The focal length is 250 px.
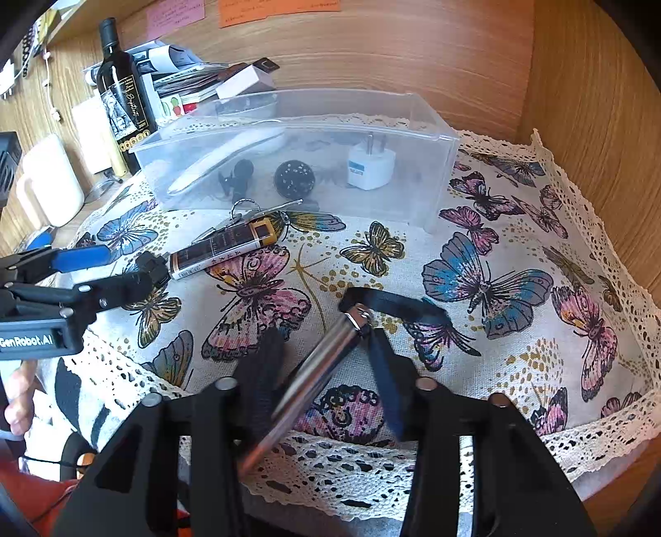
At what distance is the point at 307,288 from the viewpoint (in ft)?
0.48

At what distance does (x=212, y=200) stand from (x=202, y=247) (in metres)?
0.06

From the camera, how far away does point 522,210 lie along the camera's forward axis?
0.627ft

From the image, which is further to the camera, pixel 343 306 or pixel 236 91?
pixel 236 91

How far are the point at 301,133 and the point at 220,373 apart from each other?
0.14 m

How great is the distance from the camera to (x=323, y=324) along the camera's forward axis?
0.429ft

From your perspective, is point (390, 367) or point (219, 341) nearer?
point (390, 367)

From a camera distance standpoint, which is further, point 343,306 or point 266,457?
point 343,306

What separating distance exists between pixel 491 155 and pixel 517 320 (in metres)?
0.28

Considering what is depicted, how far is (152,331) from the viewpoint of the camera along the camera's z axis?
128 millimetres

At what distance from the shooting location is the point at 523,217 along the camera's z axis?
18.5 centimetres

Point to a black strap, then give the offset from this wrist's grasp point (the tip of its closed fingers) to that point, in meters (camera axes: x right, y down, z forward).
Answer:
(400, 305), offset (0.040, -0.020, 0.004)

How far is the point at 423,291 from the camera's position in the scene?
142 mm

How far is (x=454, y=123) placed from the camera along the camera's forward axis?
13.05 inches

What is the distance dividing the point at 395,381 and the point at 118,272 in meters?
0.21

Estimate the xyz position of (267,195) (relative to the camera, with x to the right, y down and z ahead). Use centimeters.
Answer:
(-4.3, -6.0, 18.3)

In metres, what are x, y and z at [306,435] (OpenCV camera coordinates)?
(-0.008, 0.069, 0.093)

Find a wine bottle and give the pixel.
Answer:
(124,95)

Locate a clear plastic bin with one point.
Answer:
(438, 182)

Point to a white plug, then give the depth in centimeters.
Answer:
(370, 167), 15.1 centimeters

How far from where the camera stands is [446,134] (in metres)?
0.12

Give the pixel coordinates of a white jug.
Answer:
[50,186]
